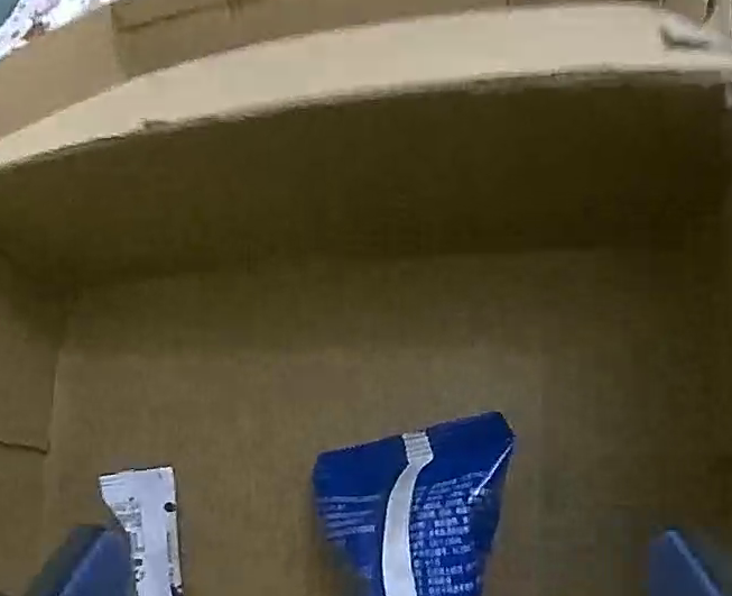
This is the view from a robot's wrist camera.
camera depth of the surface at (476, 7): 30.3cm
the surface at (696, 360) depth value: 21.0cm
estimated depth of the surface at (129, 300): 29.0cm
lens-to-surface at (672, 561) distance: 9.7cm
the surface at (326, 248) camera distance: 25.4cm
